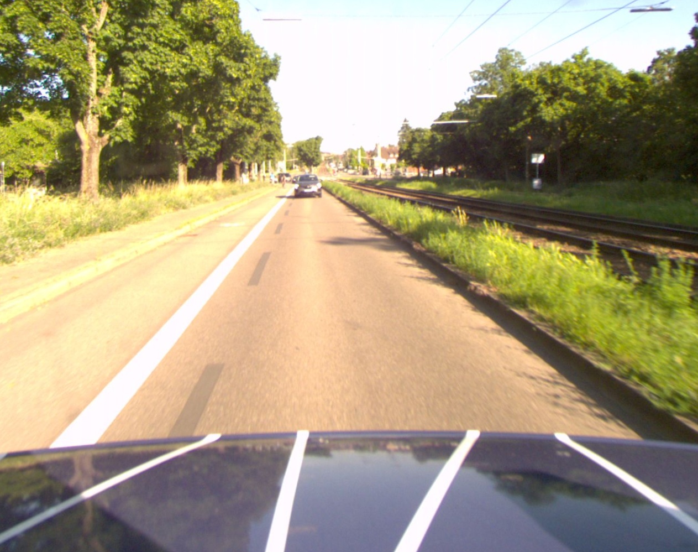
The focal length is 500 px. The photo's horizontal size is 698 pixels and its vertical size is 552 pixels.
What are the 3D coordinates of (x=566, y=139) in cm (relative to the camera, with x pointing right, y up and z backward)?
(2129, 1365, -5039)

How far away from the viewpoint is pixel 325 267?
9188 mm

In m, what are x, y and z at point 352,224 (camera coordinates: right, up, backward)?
(0.04, 1.64, -16.00)

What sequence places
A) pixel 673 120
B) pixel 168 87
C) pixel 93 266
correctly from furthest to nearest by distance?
1. pixel 673 120
2. pixel 168 87
3. pixel 93 266

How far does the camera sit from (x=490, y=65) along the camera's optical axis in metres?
56.7

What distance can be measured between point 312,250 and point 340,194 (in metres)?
20.7

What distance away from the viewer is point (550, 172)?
5173cm

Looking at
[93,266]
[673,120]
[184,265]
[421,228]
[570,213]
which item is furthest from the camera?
[673,120]

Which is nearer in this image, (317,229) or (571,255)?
(571,255)

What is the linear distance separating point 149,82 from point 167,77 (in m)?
0.60

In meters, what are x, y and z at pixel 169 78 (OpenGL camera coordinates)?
(-6.11, 6.56, -15.63)

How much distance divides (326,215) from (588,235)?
30.4 ft

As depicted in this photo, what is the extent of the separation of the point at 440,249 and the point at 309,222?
9167 millimetres

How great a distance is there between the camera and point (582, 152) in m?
43.9

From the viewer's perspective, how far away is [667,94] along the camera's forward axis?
3650 centimetres

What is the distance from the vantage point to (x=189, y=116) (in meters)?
19.1

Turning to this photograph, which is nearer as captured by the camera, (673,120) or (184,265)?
(184,265)

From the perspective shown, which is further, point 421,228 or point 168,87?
point 168,87

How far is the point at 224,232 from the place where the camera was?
583 inches

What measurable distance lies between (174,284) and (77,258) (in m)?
3.18

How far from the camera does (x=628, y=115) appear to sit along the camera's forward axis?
42435 millimetres

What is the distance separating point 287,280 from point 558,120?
3902 cm

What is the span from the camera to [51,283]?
7.55 metres
